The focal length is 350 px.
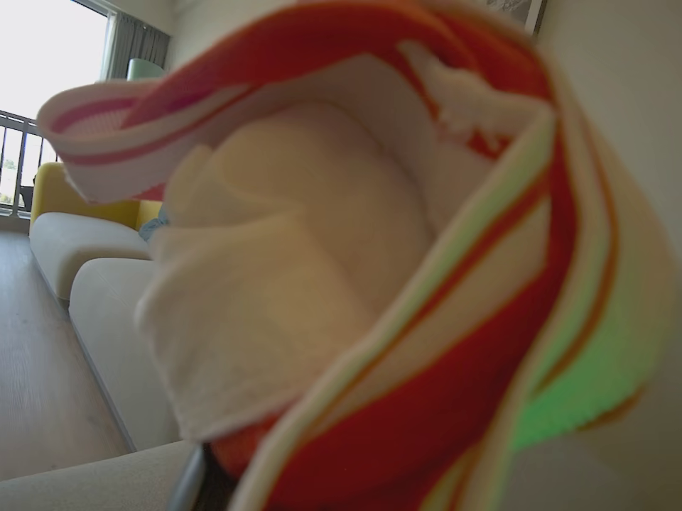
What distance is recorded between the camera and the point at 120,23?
8.447 ft

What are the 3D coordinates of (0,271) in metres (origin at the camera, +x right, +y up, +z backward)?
(-1.770, -0.084, -1.621)

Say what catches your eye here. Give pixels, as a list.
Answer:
- red-and-white garment (346,284)

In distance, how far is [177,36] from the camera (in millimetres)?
2766

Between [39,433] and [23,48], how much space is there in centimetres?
297.7

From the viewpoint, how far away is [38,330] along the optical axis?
1207mm

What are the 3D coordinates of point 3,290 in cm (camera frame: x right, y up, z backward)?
(-154.9, -16.3, -143.3)

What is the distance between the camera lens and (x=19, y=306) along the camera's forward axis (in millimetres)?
1335

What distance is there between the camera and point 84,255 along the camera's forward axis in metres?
1.32

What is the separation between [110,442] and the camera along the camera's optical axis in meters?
0.83

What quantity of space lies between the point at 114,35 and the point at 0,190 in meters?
1.51

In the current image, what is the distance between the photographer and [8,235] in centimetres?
225.0

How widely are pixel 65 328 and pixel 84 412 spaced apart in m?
0.56

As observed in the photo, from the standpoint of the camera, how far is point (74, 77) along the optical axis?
100.74 inches

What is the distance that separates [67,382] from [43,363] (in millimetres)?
138
